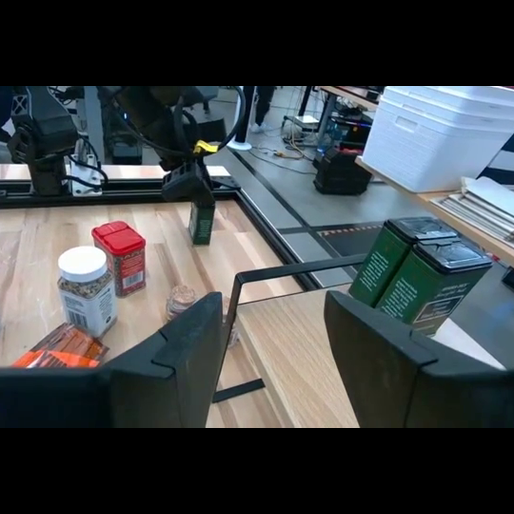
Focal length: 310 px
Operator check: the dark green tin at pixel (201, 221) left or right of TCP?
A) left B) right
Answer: A
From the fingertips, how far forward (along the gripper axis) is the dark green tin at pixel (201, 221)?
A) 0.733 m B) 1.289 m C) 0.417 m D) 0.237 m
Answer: C
